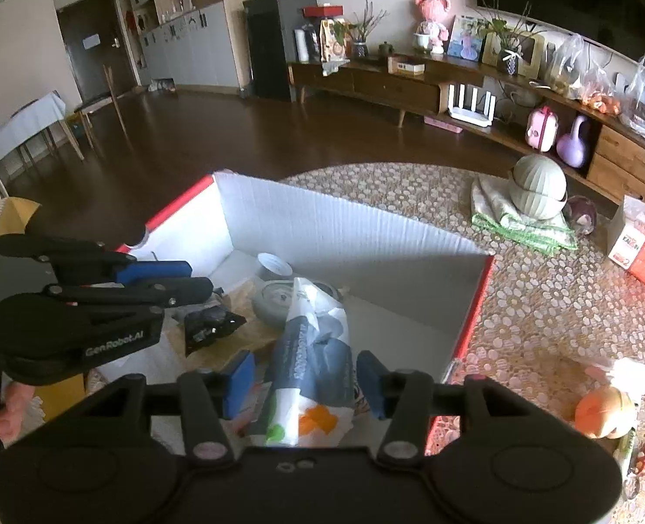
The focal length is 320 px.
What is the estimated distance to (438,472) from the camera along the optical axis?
0.05 metres

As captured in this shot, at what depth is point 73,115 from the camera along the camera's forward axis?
7.085 feet

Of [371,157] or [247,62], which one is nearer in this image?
[371,157]

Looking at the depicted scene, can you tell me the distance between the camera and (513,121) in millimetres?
1456

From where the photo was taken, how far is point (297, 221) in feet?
0.98

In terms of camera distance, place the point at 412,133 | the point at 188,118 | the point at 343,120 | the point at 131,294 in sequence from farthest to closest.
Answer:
the point at 188,118 > the point at 343,120 > the point at 412,133 > the point at 131,294

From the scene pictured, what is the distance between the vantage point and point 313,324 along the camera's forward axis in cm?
19.5

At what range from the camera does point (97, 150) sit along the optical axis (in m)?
2.37

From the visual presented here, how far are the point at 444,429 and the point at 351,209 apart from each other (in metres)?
0.19

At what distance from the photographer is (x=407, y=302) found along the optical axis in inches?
11.22

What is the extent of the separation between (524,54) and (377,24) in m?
0.97

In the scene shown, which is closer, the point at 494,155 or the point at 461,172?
the point at 461,172

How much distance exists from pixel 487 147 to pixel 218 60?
2.46 m

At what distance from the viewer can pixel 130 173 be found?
1.83 meters

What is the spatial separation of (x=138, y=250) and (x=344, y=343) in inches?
7.77

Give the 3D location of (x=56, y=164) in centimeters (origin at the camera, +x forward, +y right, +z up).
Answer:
(243.8, -276.7, 108.7)

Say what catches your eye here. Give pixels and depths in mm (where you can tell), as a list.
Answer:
- silver tape roll (272,266): 328 mm
- blue-white bag (314,359): 181 mm
- black wrapper (209,326): 238 mm
- grey-green round disc (279,300): 267 mm
- orange tissue box (637,250)

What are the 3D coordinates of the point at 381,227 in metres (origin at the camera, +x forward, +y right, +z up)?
(0.250, 0.046, 0.027)
